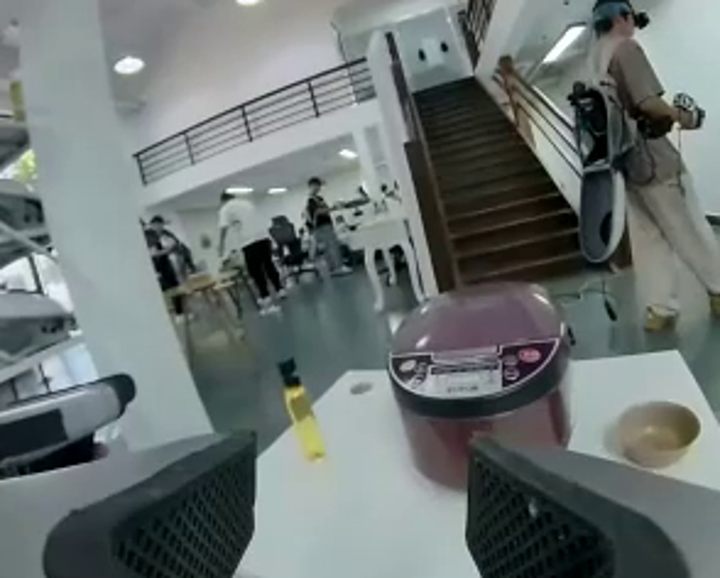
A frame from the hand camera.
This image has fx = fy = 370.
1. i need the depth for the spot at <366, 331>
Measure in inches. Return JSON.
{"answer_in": 114.9}
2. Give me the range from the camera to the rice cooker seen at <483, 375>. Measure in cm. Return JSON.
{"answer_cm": 40.4}
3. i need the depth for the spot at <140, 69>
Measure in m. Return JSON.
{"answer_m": 6.642}
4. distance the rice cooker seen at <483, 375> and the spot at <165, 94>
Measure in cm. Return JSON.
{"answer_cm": 896.8}
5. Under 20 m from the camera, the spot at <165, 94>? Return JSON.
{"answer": true}
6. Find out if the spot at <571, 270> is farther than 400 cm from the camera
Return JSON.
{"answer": false}
